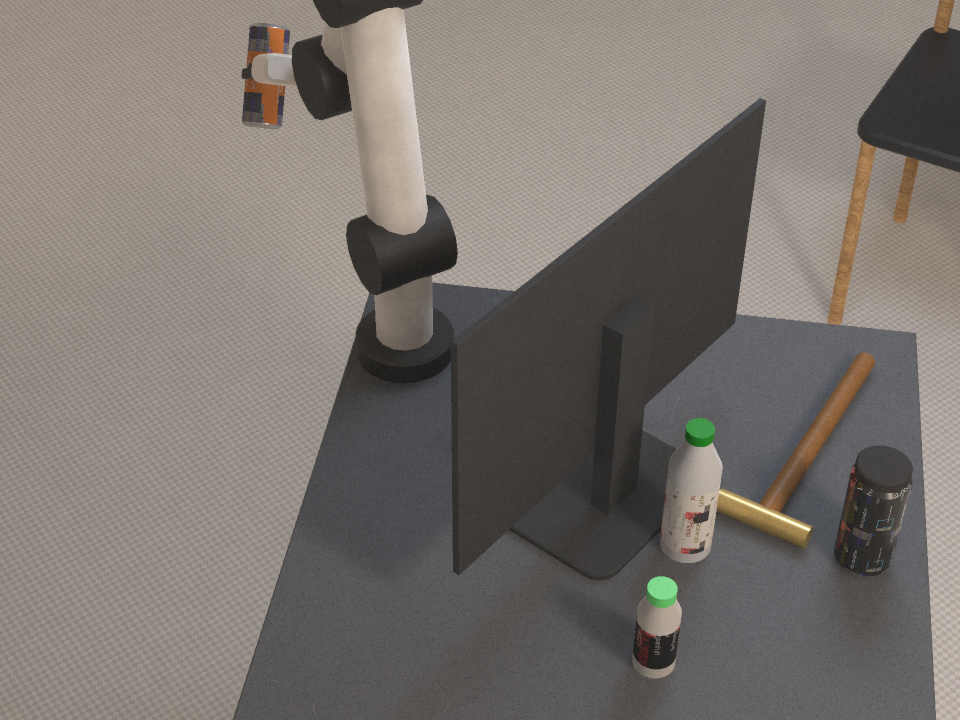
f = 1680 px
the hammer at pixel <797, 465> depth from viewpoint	1.93 m
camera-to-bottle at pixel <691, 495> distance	1.78 m
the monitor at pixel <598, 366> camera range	1.76 m
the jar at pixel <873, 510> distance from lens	1.76 m
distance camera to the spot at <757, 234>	3.51 m
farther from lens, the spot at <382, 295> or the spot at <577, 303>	the spot at <382, 295>
